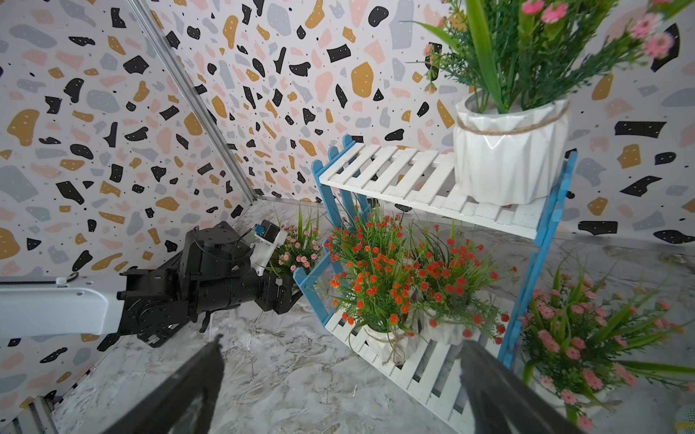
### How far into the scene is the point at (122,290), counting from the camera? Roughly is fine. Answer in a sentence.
The z-distance from the camera to the point at (122,290) is 12 inches.

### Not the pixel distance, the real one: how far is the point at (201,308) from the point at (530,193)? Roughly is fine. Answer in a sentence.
The real-world distance between the point at (201,308) and the point at (530,193) is approximately 17 inches.

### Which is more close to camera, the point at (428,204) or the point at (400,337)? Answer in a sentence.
The nearer to the camera, of the point at (428,204) and the point at (400,337), is the point at (428,204).

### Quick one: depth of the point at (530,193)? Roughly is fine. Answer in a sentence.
The picture puts the point at (530,193) at a depth of 9 inches.

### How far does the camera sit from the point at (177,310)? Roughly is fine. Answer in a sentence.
The camera is separated from the point at (177,310) by 14 inches.

